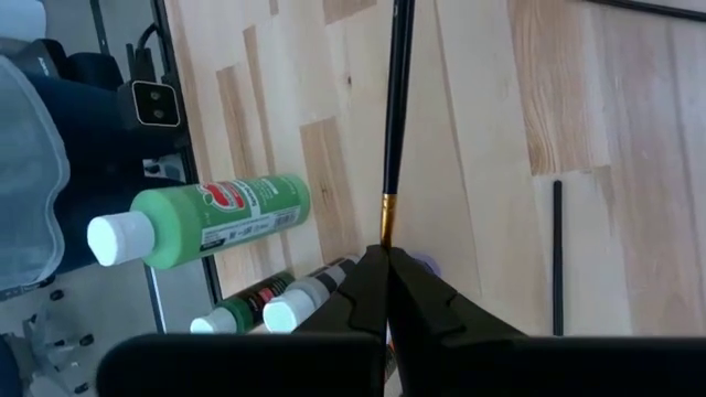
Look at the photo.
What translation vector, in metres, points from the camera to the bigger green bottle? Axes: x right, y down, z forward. [-0.099, 0.012, 0.209]
